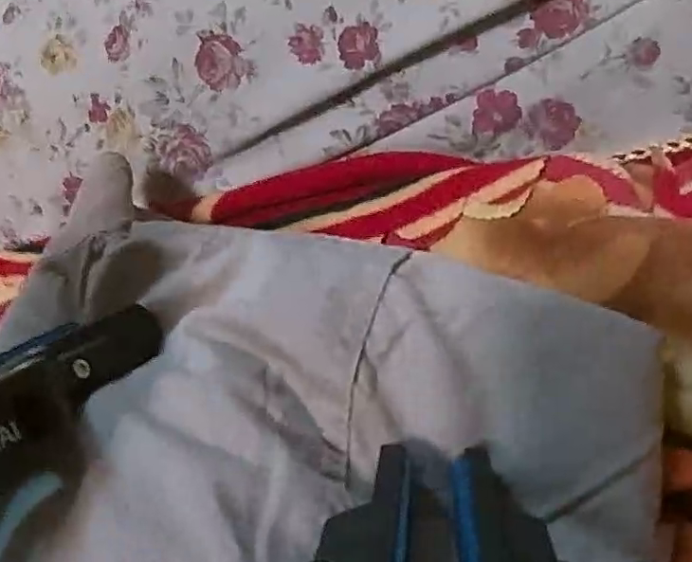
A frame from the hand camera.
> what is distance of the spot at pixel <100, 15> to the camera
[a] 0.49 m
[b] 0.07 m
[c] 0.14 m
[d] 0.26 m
[d]
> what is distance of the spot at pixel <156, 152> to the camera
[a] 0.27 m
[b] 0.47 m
[a]
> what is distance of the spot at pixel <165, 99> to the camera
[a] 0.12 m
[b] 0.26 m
[b]
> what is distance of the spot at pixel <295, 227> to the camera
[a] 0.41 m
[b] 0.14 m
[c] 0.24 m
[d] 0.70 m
[c]
